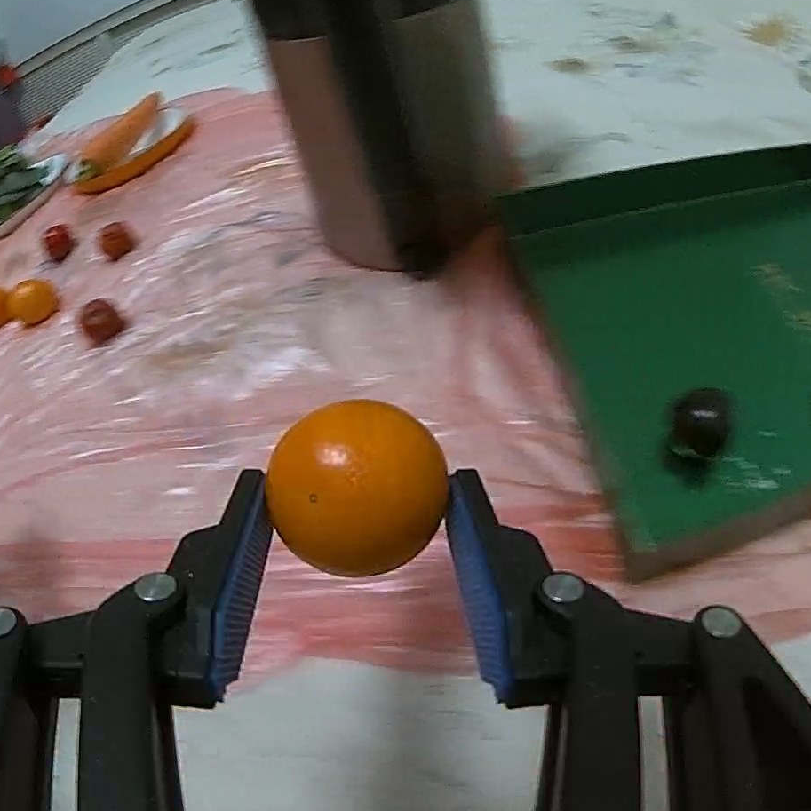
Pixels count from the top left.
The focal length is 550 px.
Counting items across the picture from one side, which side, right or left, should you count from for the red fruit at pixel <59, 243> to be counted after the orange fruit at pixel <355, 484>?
Right
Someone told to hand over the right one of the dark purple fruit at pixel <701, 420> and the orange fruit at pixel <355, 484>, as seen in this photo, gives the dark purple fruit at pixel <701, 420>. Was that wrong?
No
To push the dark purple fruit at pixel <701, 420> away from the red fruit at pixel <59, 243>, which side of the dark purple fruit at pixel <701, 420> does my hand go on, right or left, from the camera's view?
Left
